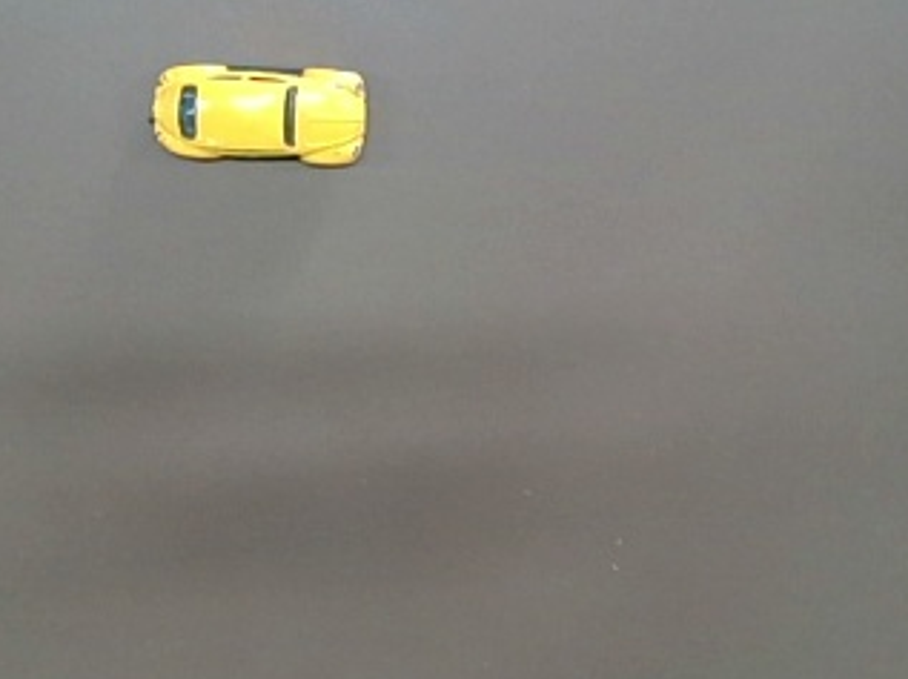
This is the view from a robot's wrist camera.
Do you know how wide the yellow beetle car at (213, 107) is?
Measured across, the yellow beetle car at (213, 107) comes to 4.3 centimetres.

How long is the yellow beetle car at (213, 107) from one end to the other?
End to end, the yellow beetle car at (213, 107) spans about 10.4 centimetres.

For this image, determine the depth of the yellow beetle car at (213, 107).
The distance between the lens and the yellow beetle car at (213, 107) is 53.4 centimetres.

